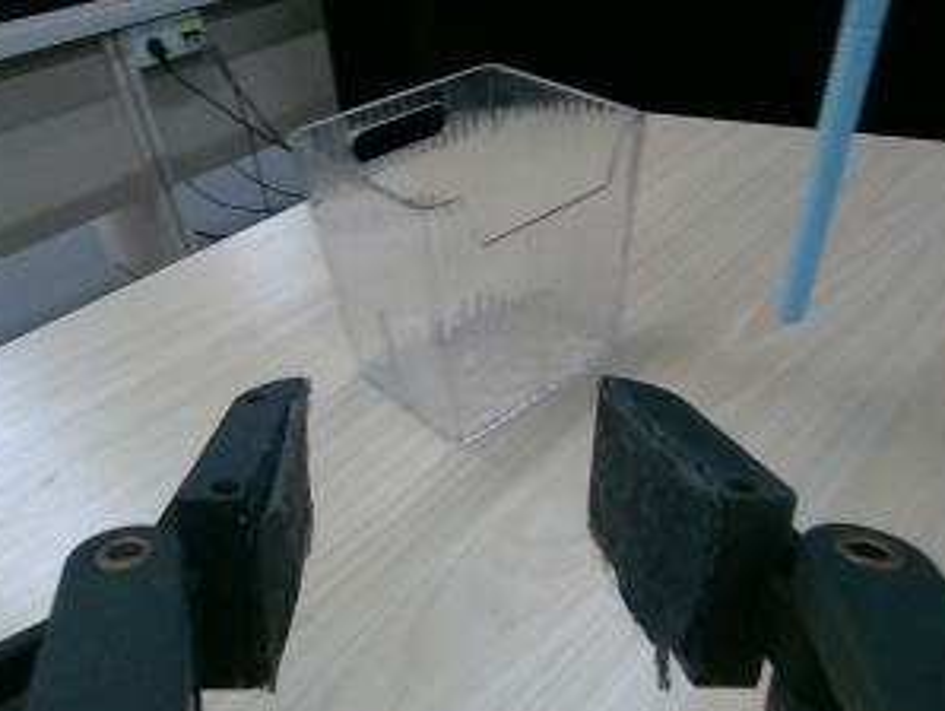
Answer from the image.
For my lab report, what is the width of the container located at <467, 176>? -> approximately 124 millimeters
Report the depth value at the toothbrush located at <851, 93>. -> approximately 184 millimeters
